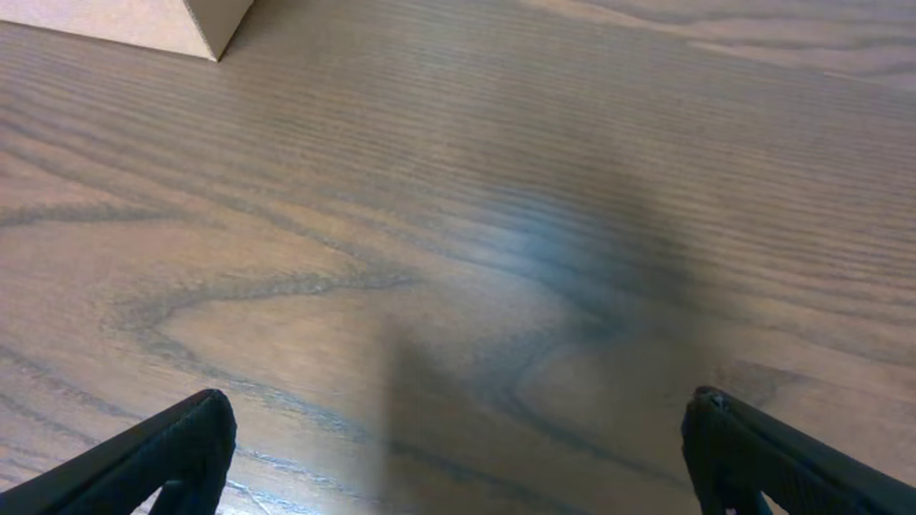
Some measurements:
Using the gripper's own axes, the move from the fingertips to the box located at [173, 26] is 0.136 m left, 0.080 m up and 0.174 m forward.
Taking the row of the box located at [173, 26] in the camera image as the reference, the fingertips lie below it.
